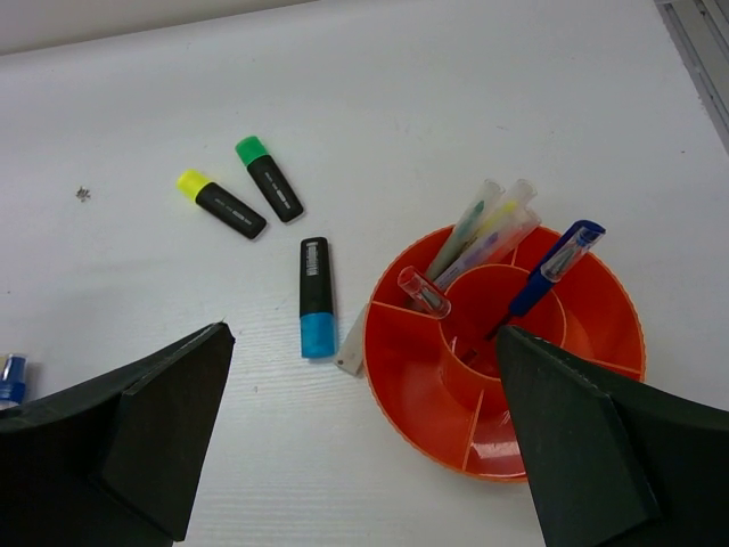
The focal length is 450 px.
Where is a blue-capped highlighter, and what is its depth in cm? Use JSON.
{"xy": [314, 296], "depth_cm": 35.9}
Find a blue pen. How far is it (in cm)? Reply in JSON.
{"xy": [583, 234], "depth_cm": 19.3}
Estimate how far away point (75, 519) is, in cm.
7.3
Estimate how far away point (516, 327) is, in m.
0.135
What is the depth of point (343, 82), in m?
0.481
